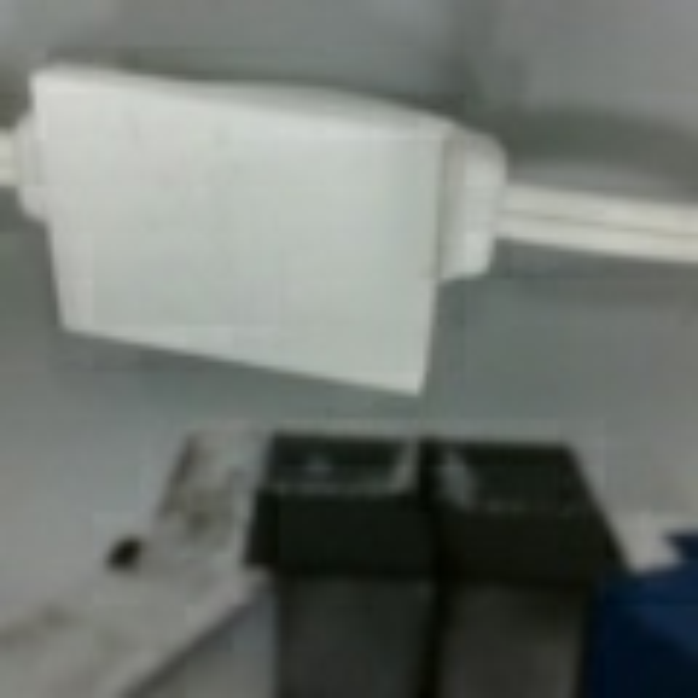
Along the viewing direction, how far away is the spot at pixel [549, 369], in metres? roughly 0.132 m
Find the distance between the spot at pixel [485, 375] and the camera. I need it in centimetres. roughly 13.3 cm
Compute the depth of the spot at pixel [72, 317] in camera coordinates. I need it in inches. roughly 4.1 in
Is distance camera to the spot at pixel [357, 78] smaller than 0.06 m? no
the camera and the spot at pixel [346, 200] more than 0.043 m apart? yes
